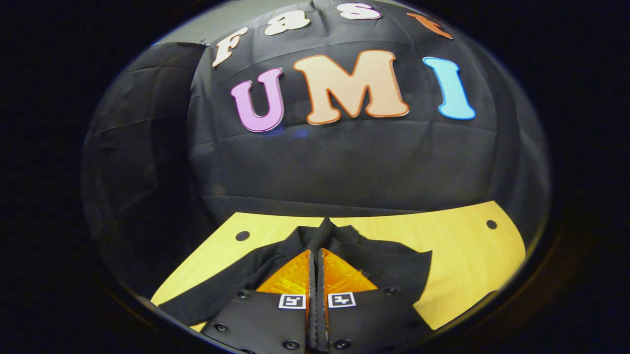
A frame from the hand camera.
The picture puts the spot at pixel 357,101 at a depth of 46.8 cm.
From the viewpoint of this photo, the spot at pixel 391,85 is 40.2 cm away.
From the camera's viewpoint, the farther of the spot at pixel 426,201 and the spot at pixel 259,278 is the spot at pixel 426,201.
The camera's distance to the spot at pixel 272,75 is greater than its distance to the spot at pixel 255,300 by 42.4 cm.
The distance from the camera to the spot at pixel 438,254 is 26.7 cm.
